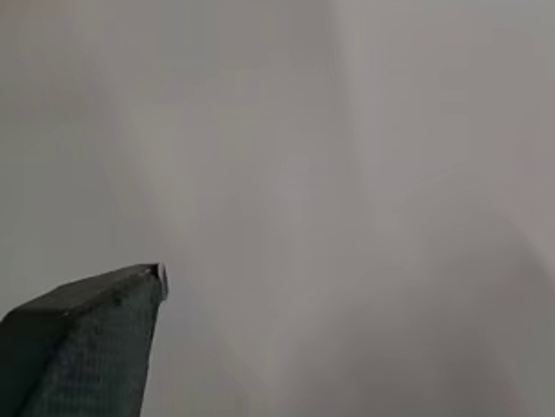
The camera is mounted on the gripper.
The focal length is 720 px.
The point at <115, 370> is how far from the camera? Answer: 8.5 centimetres
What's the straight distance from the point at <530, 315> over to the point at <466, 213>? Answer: 2.5 centimetres
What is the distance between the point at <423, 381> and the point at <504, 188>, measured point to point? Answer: 4.7 centimetres
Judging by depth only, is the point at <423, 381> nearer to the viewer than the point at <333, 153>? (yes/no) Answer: yes
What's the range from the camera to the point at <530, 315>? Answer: 12.3 centimetres
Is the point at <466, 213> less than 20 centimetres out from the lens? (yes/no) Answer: yes
